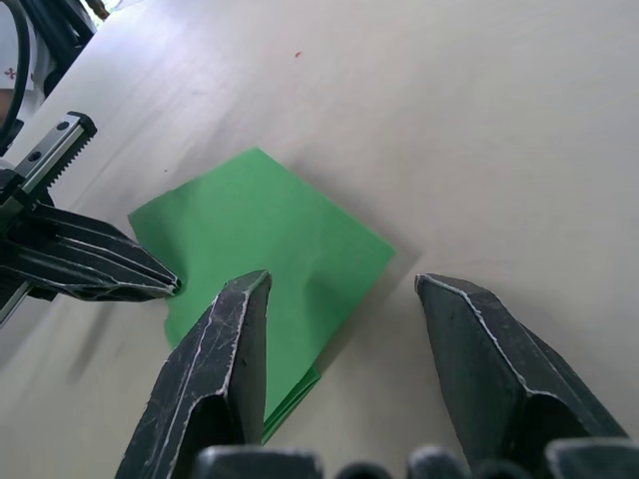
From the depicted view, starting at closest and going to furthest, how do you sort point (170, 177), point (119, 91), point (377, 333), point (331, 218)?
point (377, 333) < point (331, 218) < point (170, 177) < point (119, 91)

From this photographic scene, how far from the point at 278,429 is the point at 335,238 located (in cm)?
6.0

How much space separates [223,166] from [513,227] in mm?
130

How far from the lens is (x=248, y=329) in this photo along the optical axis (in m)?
0.07

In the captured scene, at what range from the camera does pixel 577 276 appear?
0.09 metres

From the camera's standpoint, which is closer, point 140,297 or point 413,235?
point 413,235

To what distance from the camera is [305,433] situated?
0.11 metres

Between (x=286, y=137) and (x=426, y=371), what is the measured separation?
0.386 feet

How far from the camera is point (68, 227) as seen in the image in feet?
0.50

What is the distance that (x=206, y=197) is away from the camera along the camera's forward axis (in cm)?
17.7

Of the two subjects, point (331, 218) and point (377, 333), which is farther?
point (331, 218)

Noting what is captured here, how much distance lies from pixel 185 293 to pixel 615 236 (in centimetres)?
14.0

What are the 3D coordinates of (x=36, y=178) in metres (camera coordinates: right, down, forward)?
(-0.116, -0.024, 0.157)

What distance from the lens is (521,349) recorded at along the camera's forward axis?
0.07m

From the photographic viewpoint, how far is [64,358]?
0.20 m

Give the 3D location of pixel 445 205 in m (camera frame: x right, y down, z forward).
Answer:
(0.038, -0.010, 0.118)

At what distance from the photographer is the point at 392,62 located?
6.31 inches

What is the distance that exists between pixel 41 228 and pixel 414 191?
5.77 inches

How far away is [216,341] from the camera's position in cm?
6.6

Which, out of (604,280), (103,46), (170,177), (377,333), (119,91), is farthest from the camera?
(103,46)

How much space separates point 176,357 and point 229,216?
0.10m

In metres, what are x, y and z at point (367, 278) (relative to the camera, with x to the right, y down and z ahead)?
(0.014, 0.013, 0.117)

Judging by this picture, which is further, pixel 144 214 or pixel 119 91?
pixel 119 91
